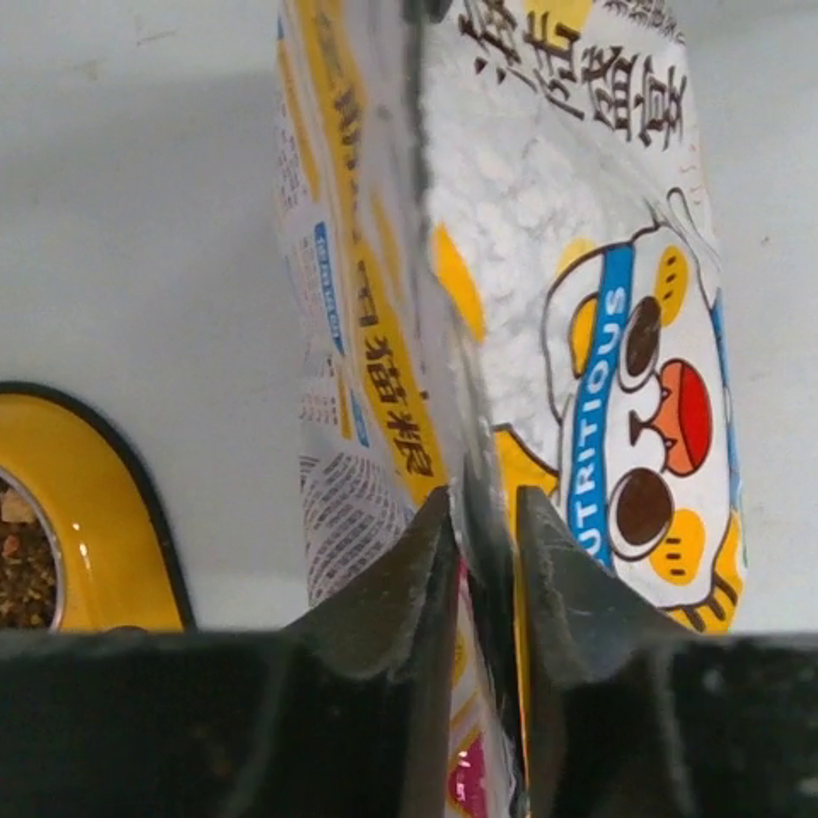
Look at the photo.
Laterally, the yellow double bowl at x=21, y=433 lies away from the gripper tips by twenty-eight centimetres to the left.
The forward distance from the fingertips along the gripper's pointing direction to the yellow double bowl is eighteen centimetres.
